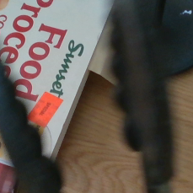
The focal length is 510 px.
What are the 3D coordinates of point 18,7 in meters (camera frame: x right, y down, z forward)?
(-0.073, -0.085, 0.485)

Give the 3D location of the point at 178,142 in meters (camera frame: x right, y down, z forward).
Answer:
(0.074, 0.041, 0.460)

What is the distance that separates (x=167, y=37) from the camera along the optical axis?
500 mm

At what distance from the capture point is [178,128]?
1.530 ft

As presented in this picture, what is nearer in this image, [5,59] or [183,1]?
[5,59]

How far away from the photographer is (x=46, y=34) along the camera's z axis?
47.1 centimetres

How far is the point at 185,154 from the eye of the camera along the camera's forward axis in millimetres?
454

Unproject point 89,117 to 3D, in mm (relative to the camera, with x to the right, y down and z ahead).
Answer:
(-6, 19, 469)

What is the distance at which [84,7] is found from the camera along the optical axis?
0.483 m

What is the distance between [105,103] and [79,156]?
5.8 cm

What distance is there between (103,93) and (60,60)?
0.054 m

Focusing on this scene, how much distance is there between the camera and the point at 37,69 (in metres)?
0.455

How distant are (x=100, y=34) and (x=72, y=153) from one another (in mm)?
112

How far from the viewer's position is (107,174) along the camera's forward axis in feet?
1.455

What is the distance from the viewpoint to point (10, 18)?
0.479 meters

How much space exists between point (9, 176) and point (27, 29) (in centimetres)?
13.8

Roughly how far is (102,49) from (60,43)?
0.127 feet

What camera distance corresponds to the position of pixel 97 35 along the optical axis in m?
0.469

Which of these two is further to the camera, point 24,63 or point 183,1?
point 183,1

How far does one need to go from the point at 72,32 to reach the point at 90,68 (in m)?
0.040
